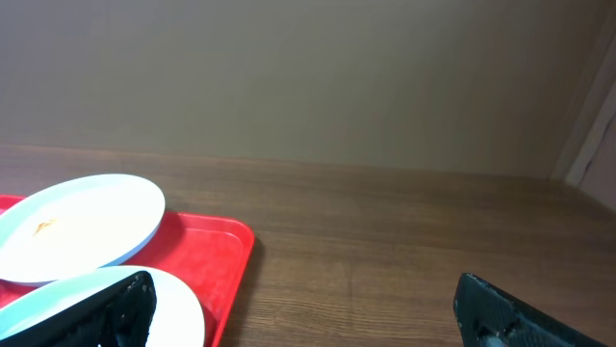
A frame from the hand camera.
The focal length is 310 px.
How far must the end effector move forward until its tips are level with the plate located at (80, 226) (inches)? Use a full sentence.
Projected onto the approach axis, the distance from the fingertips to the plate located at (80, 226) comes to 9.8 inches.
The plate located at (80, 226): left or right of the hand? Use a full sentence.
With respect to the fingers, the plate located at (80, 226) is located on the left.
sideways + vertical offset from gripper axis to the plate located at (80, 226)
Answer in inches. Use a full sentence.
Aligning the claw with the plate located at (80, 226) in the gripper's own frame takes 11.1 inches left and 5.9 inches down.
